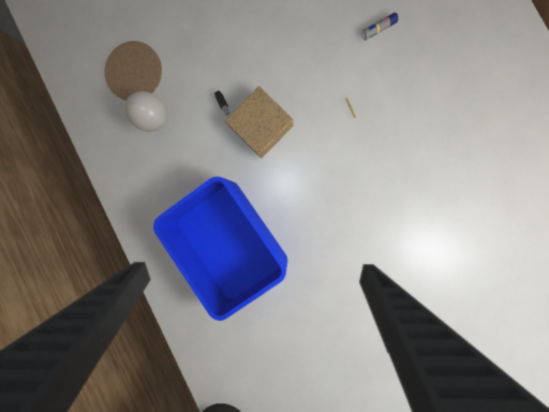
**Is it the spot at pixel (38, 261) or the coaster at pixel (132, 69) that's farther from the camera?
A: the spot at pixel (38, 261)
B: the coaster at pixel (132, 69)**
A

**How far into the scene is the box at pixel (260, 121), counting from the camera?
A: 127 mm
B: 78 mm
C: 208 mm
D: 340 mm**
D

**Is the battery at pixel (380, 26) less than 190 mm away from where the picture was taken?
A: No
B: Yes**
A

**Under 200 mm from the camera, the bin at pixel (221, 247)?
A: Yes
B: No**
B

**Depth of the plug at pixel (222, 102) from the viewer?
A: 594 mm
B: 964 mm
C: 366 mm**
C

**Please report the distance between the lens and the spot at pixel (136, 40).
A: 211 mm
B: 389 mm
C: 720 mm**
B

